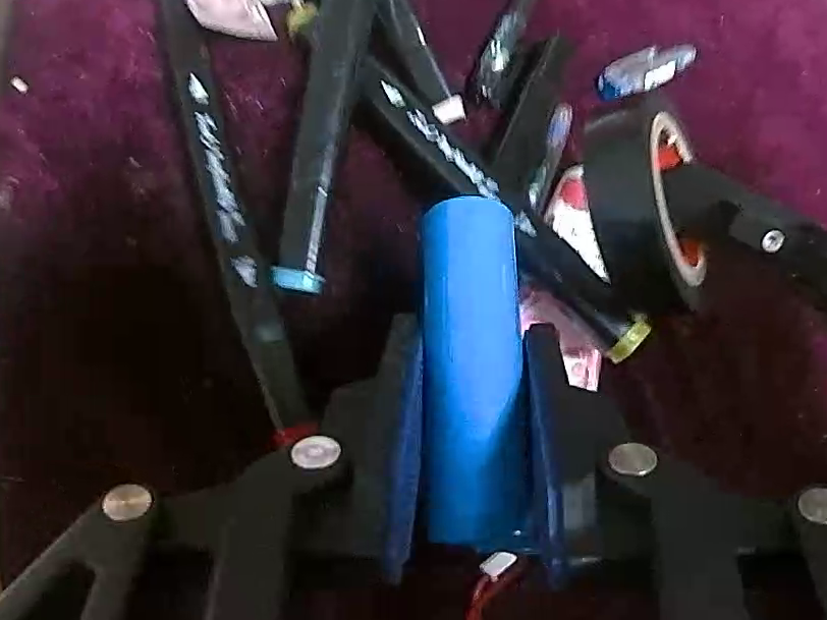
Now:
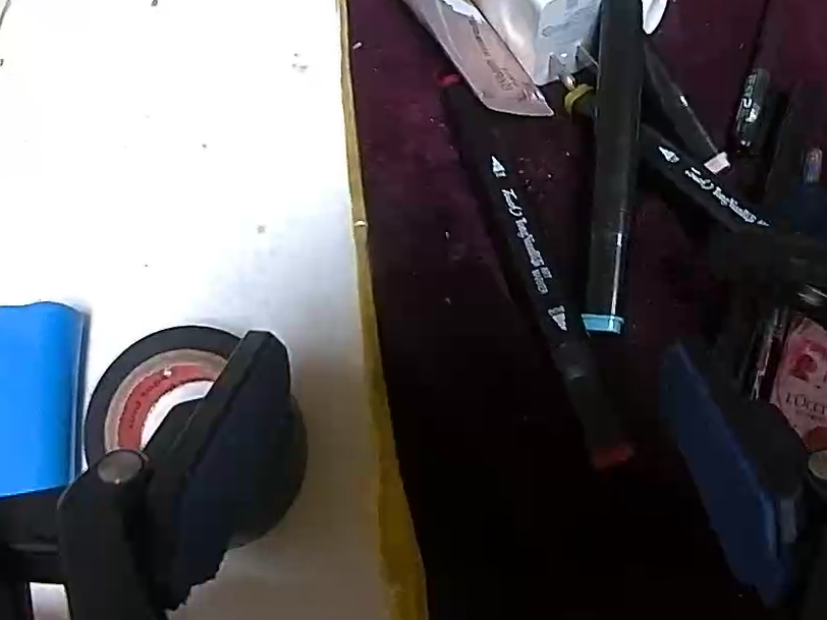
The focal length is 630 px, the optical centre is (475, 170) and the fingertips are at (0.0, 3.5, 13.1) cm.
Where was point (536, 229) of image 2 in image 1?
[231, 165]
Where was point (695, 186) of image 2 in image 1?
[417, 134]
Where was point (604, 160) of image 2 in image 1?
[316, 92]
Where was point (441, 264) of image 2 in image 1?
[122, 196]
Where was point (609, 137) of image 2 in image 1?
[326, 67]
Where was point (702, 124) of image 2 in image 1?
[438, 65]
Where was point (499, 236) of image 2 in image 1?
[189, 169]
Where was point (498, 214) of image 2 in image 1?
[190, 143]
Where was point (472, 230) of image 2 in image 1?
[162, 160]
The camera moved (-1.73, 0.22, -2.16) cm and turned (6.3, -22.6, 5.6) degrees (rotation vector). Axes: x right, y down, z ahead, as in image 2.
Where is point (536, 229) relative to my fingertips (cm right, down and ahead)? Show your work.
In image 1: (231, 165)
Lens distortion: too large to triangulate
Estimated depth ≈ 19.1 cm
Right of the camera = (x - centre x) × depth / focal length = (536 - 475) × 19.1 / 630 = 1.8 cm
Down from the camera = (y - centre y) × depth / focal length = (229 - 170) × 19.1 / 630 = 1.8 cm
From the fingertips = (right, down, depth) - fingertips = (1.8, 1.8, 19.1) - (0.0, 3.5, 13.1) = (1.8, -1.7, 6.0) cm
Between the fingers? no
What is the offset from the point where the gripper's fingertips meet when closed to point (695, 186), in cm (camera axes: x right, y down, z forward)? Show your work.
In image 1: (417, 134)
Lens distortion: too large to triangulate
Estimated depth ≈ 19.5 cm
Right of the camera ≈ 7.1 cm
Down from the camera ≈ 0.5 cm
From the fingertips = (right, down, depth) - fingertips = (7.1, 0.5, 19.5) - (0.0, 3.5, 13.1) = (7.1, -3.0, 6.4) cm
Between the fingers? no
